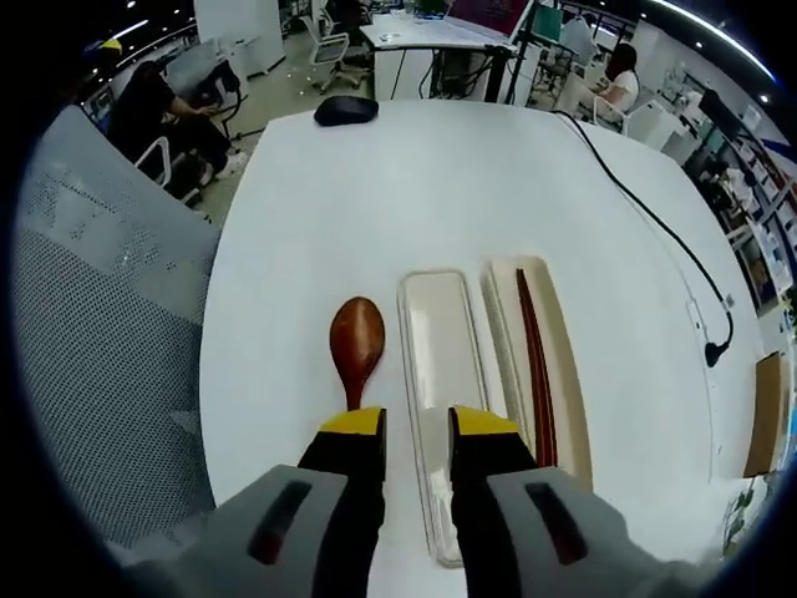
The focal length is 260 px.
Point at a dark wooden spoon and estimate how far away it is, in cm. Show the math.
Position in the image: (358, 339)
Edges: (331, 353), (381, 353)
Span in pixels = 381 - 331 = 50 px
True span ~ 3.5 cm
Distance from the camera = focal length * true span / span in pixels = 260 * 3.5 / 50 = 18.2 cm
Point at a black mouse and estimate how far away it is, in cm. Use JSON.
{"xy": [346, 111], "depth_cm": 31.0}
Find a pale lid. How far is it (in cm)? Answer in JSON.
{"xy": [442, 374], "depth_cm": 17.9}
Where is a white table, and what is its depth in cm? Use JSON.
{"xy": [375, 212], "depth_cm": 24.4}
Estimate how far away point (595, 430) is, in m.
0.16
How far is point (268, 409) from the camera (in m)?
0.16
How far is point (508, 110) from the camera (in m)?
0.38
